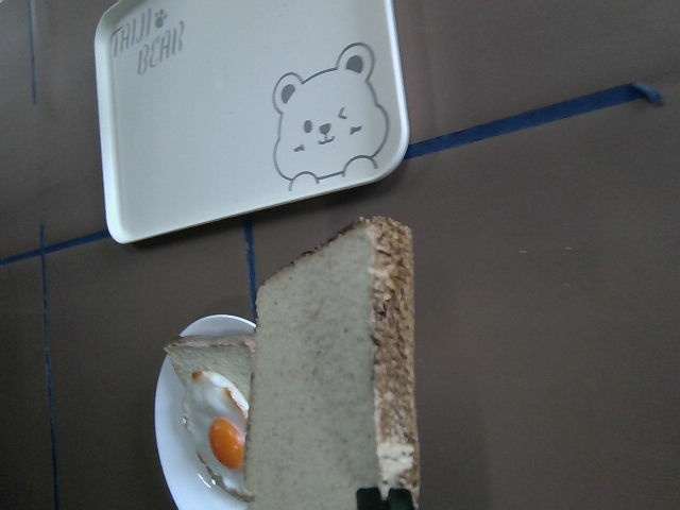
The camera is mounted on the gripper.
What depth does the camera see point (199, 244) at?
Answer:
Point (199, 244) sits about 47.4 centimeters away.
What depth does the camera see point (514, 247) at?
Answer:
Point (514, 247) sits about 30.2 centimeters away.
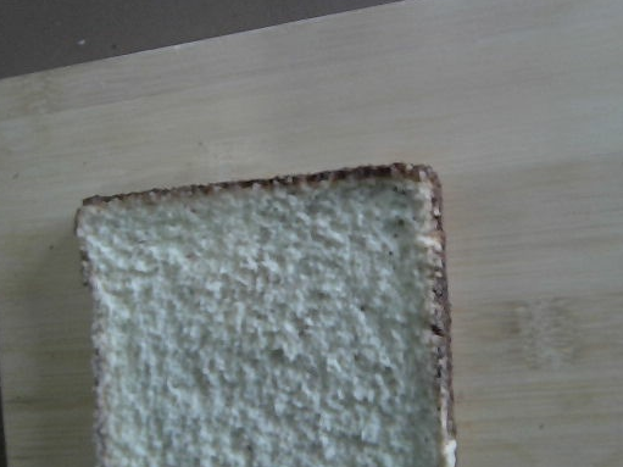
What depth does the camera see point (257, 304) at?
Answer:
Point (257, 304) sits about 16.5 centimeters away.
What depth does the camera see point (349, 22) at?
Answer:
Point (349, 22) sits about 17.3 centimeters away.
